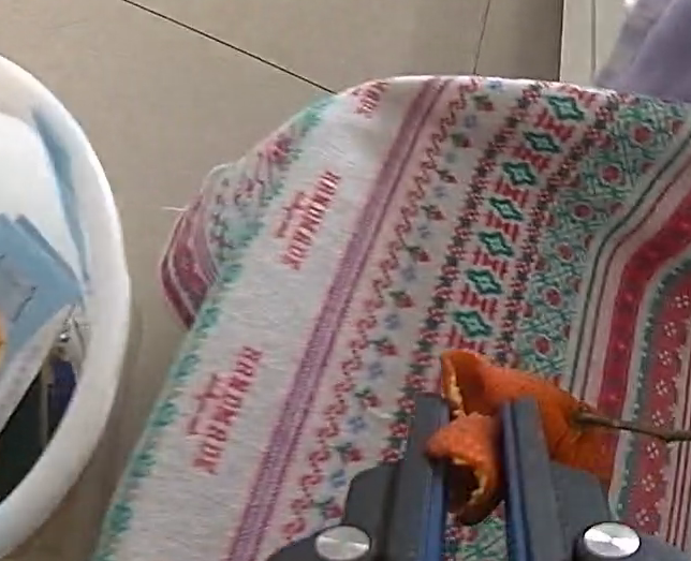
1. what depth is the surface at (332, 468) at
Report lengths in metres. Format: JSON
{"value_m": 0.197}
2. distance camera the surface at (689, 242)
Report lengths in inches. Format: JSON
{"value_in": 9.6}
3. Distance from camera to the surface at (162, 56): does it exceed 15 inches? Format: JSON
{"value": true}
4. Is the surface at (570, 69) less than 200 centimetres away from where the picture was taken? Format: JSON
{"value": true}
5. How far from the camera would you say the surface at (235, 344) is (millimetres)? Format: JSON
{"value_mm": 199}
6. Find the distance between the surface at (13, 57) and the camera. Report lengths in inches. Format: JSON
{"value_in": 21.6}
